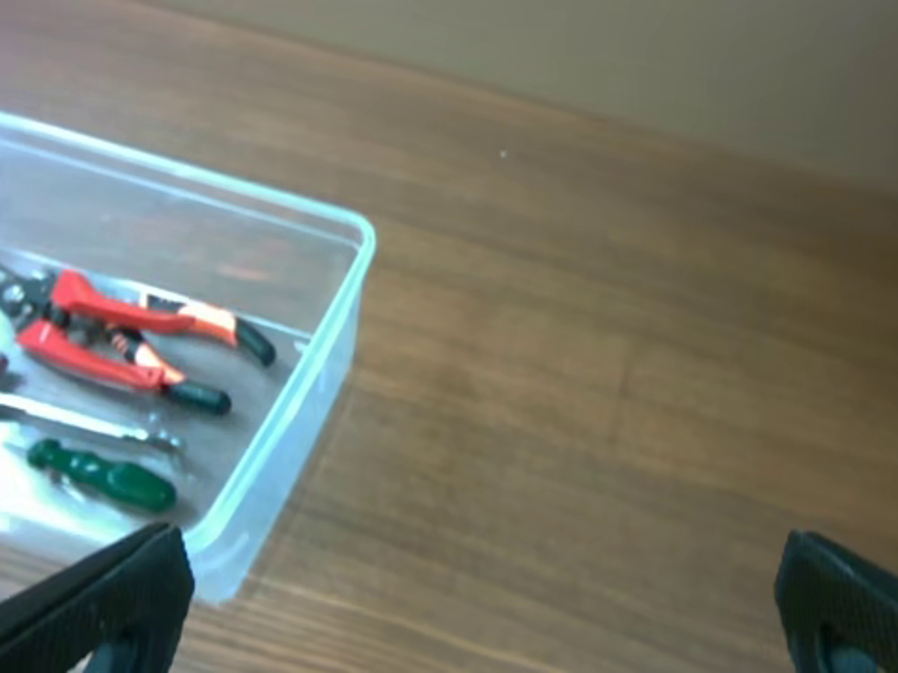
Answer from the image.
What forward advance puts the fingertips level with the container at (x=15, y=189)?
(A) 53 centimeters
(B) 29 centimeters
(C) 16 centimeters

B

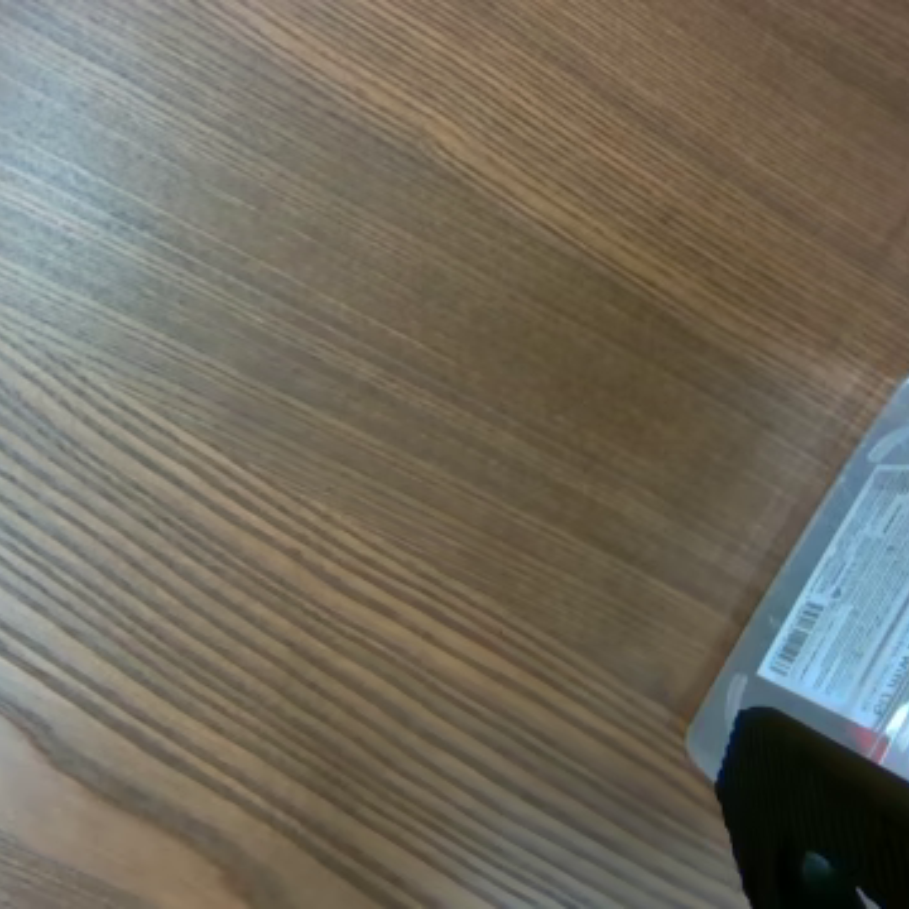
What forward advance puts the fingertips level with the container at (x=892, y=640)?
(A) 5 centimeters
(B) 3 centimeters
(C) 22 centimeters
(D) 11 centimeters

D

